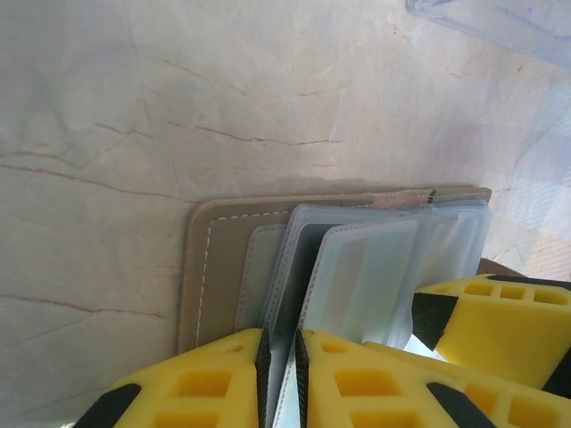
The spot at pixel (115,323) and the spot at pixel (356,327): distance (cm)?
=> 8.6 cm.
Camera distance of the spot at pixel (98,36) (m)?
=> 0.053 m.
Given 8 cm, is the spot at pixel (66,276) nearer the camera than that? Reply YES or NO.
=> YES.
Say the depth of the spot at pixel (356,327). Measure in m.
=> 0.127 m.
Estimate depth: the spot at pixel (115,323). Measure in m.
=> 0.071 m.
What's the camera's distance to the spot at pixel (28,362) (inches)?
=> 2.5 in.
